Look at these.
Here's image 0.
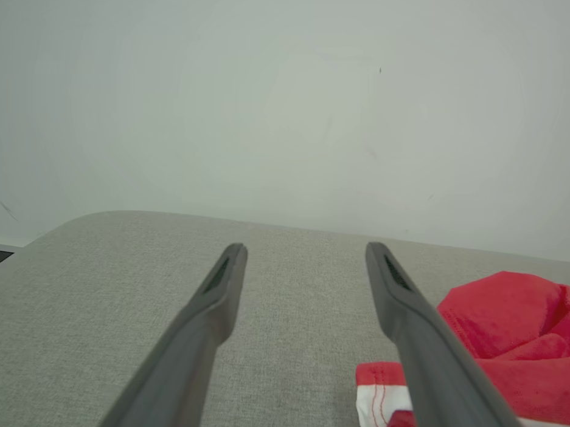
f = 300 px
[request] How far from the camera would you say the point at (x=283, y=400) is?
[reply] Close to 20.1 centimetres.
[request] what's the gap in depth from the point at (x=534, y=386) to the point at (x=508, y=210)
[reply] The gap is 49.9 centimetres.
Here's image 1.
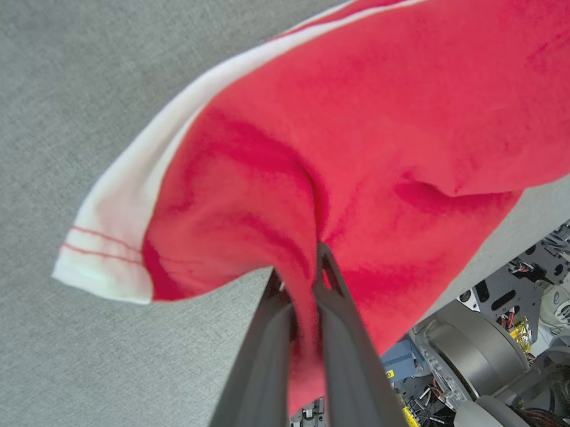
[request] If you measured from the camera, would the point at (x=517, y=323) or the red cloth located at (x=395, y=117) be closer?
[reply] It looks like the red cloth located at (x=395, y=117) is nearer.
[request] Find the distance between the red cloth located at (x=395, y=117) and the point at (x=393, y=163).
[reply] Best guess: 2.6 centimetres.
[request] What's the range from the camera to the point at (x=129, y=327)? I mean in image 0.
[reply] Approximately 24.8 centimetres.
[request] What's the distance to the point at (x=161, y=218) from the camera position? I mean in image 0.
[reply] About 44.2 centimetres.
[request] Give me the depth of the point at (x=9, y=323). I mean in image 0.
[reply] Roughly 24.3 centimetres from the viewpoint.
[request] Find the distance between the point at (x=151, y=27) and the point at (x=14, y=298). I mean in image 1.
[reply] Roughly 17.5 centimetres in a straight line.
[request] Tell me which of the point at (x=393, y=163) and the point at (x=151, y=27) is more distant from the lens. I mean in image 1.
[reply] The point at (x=393, y=163) is the more distant one.
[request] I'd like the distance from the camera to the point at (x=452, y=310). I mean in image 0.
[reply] I'd estimate 23.1 centimetres.
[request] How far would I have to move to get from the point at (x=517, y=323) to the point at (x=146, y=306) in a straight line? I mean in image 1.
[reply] Roughly 78.2 centimetres in a straight line.
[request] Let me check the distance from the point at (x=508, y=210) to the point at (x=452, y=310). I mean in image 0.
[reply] Around 59.1 centimetres.
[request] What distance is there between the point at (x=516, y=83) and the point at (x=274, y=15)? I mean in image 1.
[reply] roughly 15.9 centimetres
